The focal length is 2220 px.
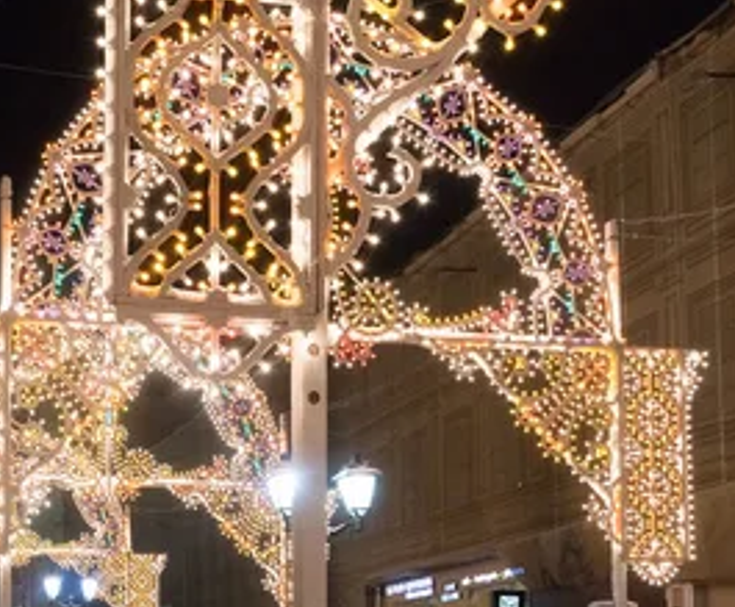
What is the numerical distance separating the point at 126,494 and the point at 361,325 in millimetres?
15997

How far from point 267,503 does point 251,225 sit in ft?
78.5

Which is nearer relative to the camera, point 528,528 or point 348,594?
point 528,528

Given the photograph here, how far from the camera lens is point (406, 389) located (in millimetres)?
48522

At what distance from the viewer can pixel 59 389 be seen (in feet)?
83.7

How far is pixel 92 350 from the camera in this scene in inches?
984

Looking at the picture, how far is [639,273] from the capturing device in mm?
34865

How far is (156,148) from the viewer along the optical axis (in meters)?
8.30

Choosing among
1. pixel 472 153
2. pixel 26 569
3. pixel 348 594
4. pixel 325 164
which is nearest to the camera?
pixel 325 164

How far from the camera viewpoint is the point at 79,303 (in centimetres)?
2231

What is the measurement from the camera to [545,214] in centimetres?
2096

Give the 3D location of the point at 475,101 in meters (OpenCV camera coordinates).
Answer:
(0.98, -1.84, 20.21)

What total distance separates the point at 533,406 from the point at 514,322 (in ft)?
4.05

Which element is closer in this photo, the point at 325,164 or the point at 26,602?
the point at 325,164

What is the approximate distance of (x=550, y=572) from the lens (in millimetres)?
37967

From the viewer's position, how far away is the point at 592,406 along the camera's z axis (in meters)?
22.1

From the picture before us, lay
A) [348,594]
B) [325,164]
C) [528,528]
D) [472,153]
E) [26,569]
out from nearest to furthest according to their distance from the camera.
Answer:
1. [325,164]
2. [472,153]
3. [528,528]
4. [348,594]
5. [26,569]

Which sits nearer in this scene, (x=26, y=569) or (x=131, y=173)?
(x=131, y=173)

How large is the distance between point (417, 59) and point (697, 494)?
2428 centimetres

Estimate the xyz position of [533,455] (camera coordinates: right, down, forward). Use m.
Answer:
(2.97, 2.73, 39.55)

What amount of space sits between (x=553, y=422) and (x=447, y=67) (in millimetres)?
13932

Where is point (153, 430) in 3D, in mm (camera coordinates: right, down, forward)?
(-7012, 4192, 72917)

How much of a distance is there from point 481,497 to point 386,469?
768cm
